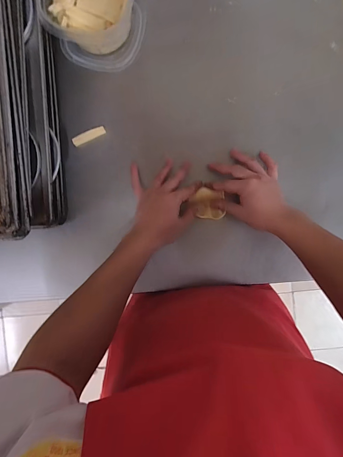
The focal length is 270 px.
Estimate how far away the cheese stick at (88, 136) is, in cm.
52.4
